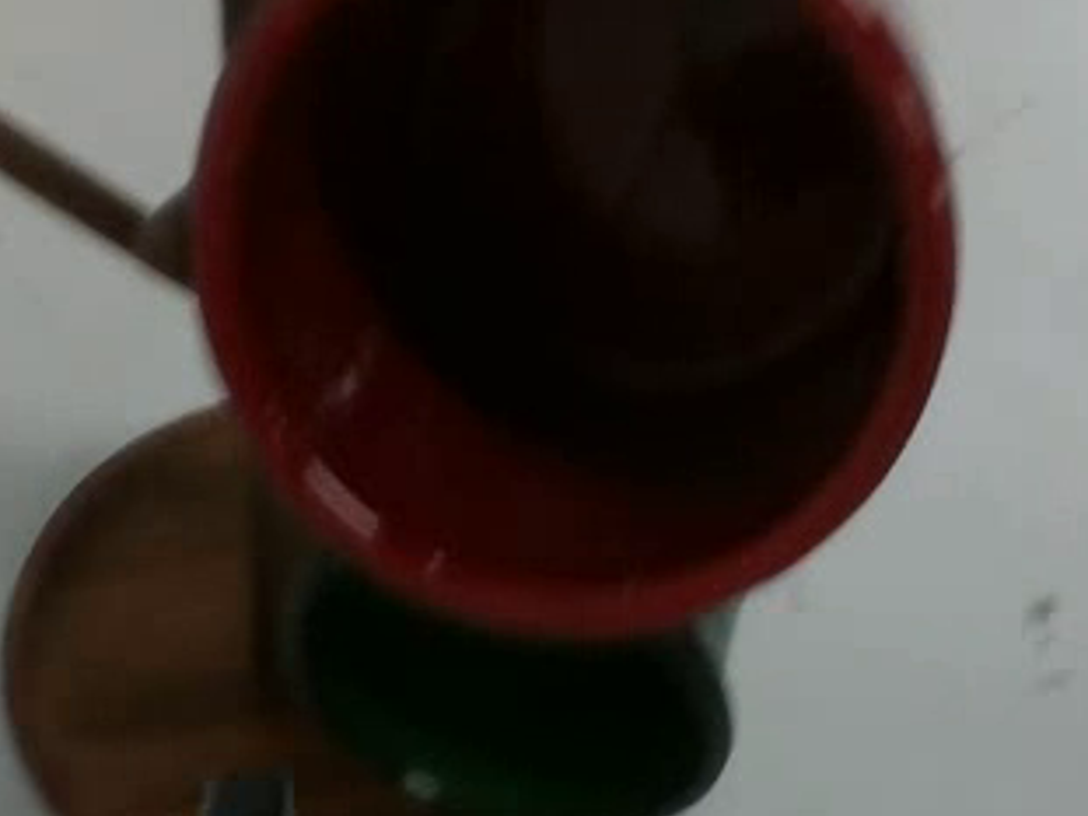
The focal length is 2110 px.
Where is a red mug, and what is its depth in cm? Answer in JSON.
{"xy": [582, 243], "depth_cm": 35.0}
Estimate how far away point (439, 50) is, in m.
0.323
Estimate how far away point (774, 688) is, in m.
0.511
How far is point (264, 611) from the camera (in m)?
0.476
